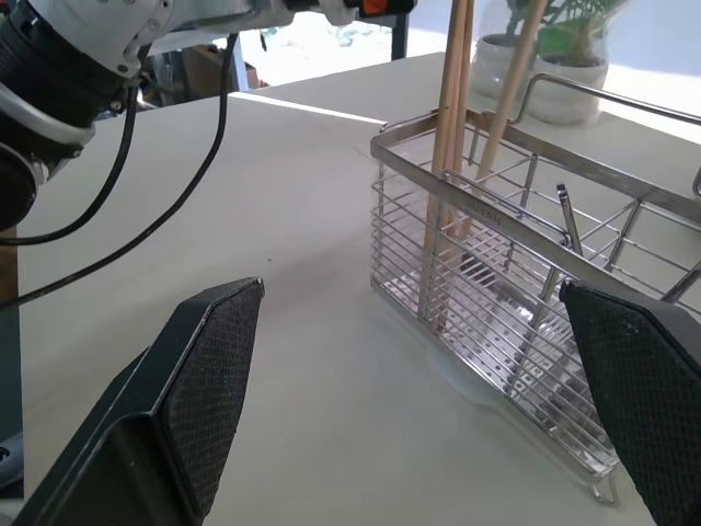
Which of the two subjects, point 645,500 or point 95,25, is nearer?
point 645,500

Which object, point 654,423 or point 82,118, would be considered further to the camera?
point 82,118

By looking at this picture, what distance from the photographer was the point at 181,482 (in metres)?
0.062

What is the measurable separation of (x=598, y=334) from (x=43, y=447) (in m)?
0.316

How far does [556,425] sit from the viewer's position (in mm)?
263

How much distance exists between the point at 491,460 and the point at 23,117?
31.9 centimetres

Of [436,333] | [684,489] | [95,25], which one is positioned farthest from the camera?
[436,333]

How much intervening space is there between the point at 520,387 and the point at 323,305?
15.7 centimetres

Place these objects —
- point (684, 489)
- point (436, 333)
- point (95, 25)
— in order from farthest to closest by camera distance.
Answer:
point (436, 333) → point (95, 25) → point (684, 489)

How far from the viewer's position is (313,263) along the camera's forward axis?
390 mm

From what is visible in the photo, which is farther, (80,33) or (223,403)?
(80,33)

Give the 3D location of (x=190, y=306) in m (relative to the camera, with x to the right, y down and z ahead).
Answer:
(-0.028, 0.008, 0.078)

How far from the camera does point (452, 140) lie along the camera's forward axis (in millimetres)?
294

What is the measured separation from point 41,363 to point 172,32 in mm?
250

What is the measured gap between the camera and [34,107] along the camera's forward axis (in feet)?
0.729

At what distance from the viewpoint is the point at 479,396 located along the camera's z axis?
28.5 centimetres

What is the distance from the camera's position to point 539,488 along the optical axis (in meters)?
0.241

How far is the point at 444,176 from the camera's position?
0.759 feet

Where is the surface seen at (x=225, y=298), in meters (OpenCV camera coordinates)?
(-0.023, 0.007, 0.084)

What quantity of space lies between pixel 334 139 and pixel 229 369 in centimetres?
53.7

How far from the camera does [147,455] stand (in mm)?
59

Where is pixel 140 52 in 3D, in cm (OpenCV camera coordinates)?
(-11.2, -11.6, 23.5)

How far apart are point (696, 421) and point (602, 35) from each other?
721 millimetres
